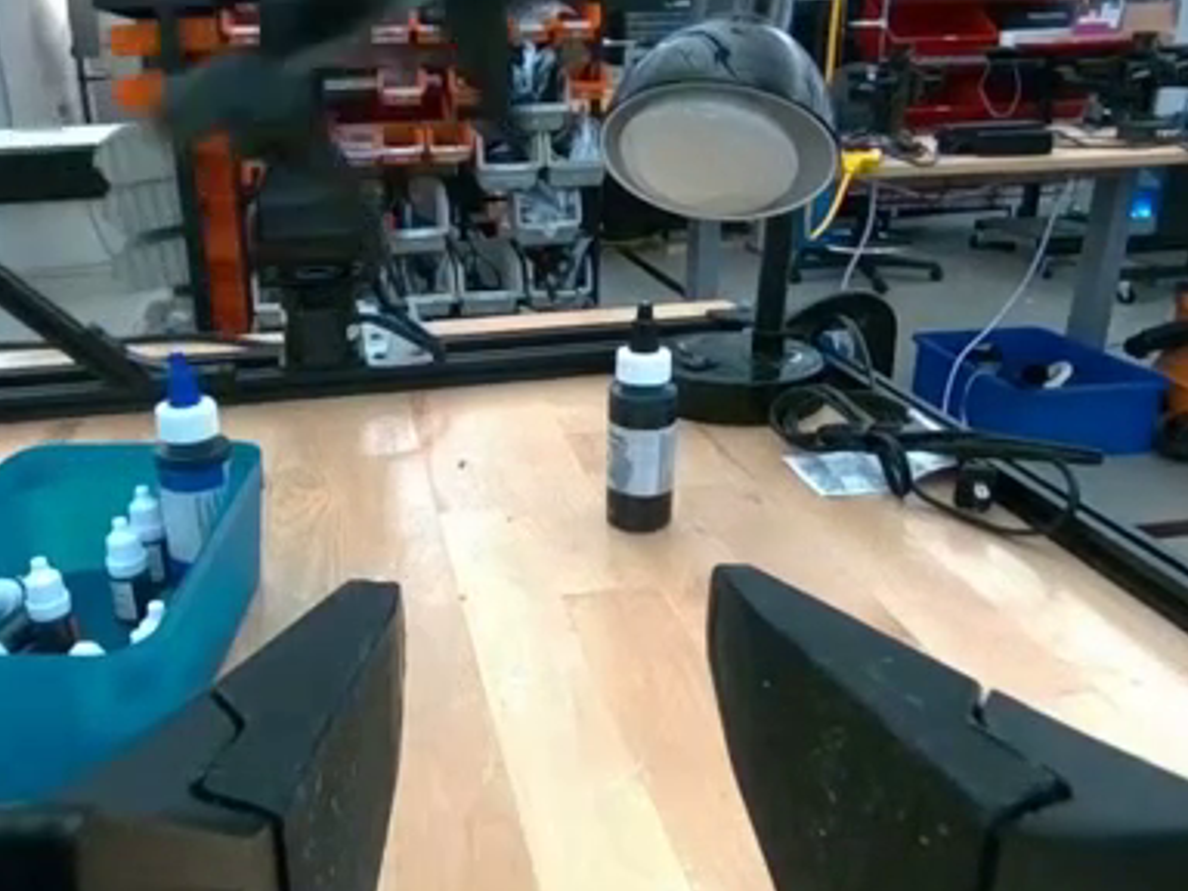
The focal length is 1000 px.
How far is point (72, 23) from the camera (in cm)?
399.2
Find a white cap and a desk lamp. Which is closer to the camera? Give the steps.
White cap: pixel (47, 601), depth ≈ 40.1 cm
Desk lamp: pixel (722, 150), depth ≈ 53.8 cm
Depths: 40.1 < 53.8
Closer to the camera: white cap
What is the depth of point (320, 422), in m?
0.711
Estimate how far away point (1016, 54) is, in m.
2.879
